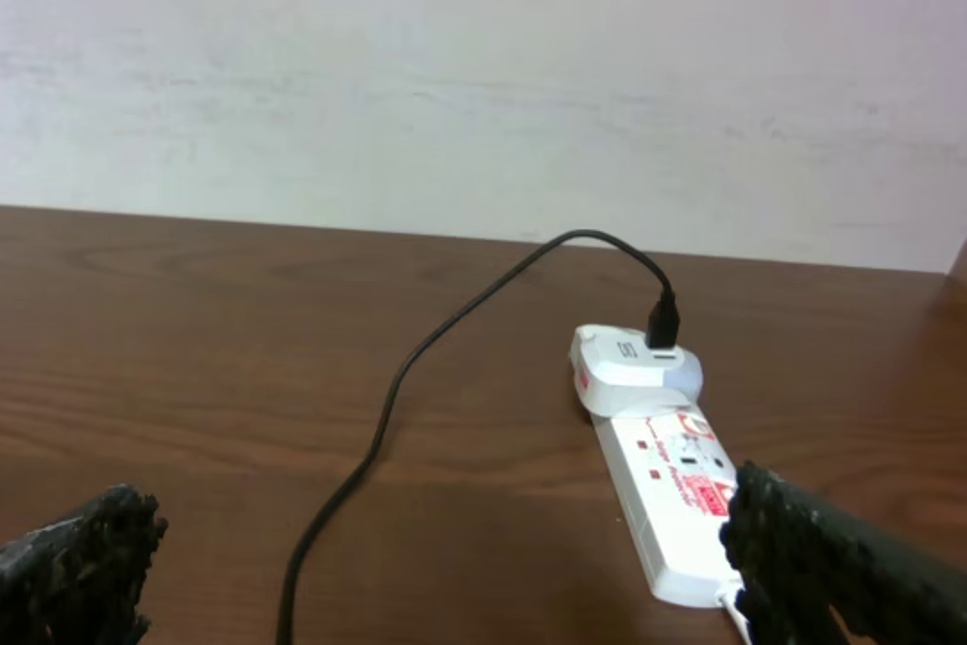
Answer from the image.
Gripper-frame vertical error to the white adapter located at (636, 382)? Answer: 0.098 meters down
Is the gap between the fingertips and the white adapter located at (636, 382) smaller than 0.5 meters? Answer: Yes
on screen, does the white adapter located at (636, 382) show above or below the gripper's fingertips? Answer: Above
